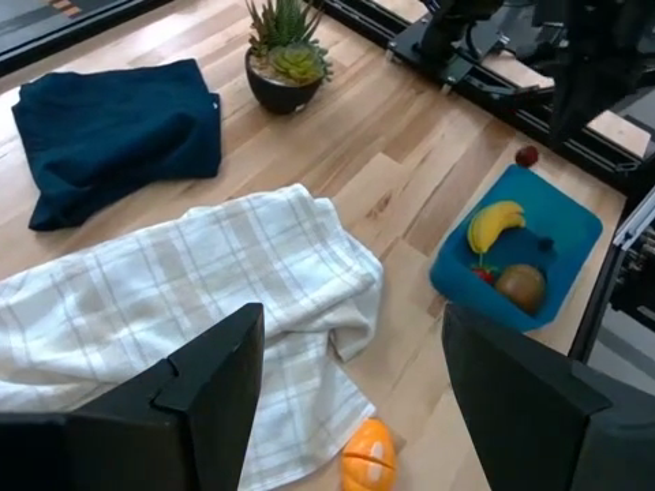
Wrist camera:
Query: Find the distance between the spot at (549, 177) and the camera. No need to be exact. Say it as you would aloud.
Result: sixty-four centimetres
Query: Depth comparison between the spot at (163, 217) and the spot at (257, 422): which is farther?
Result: the spot at (163, 217)
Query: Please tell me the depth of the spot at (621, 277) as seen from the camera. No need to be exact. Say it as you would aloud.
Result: seventy-three centimetres
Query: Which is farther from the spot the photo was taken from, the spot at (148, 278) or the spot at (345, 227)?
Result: the spot at (345, 227)
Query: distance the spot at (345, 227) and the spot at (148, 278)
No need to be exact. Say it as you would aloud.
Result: twenty-two centimetres
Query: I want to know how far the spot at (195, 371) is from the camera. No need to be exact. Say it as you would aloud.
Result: seven centimetres
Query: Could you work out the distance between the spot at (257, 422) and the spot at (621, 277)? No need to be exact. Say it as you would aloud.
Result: sixty-five centimetres
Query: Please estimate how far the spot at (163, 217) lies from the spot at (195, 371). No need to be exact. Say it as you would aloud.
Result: forty-four centimetres
